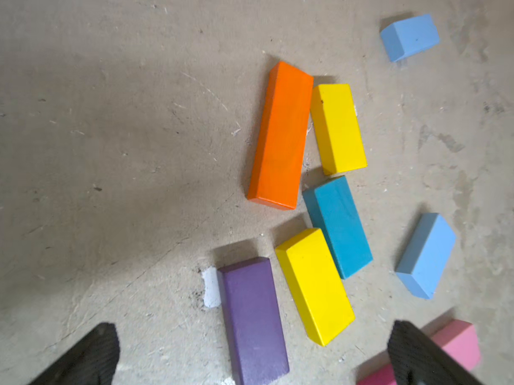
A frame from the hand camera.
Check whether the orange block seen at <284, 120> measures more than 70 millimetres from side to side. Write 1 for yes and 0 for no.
0
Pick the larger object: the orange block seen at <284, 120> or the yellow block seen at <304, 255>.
the orange block
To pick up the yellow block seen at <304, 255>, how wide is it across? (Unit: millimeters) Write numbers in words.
thirty-two millimetres
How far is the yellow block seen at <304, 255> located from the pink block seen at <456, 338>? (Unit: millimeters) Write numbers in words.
one hundred fifty-six millimetres
